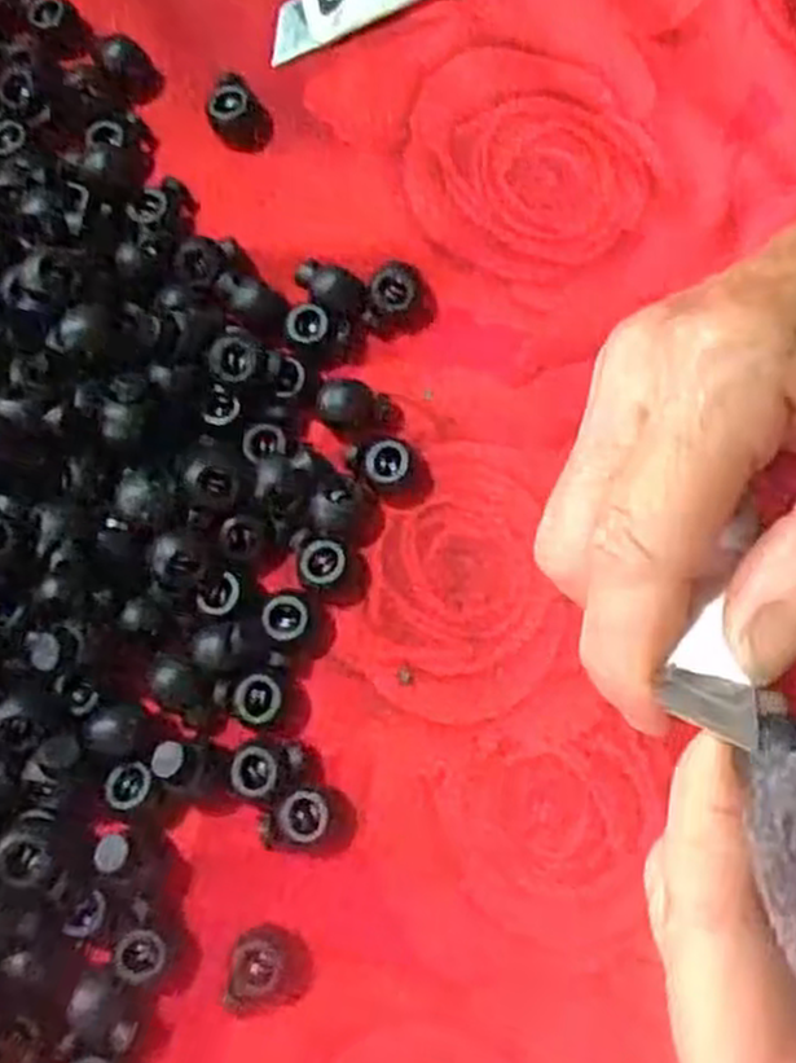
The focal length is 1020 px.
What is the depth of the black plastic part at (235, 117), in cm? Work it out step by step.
Edges: (214, 85), (264, 148)
Actual span ≈ 2.3 cm
Span in the image = sqrt((264 - 214)^2 + (148 - 85)^2) = 80 px
Distance from the camera = focal length * actual span / span in the image = 1020 * 2.3 / 80 = 29.3 cm
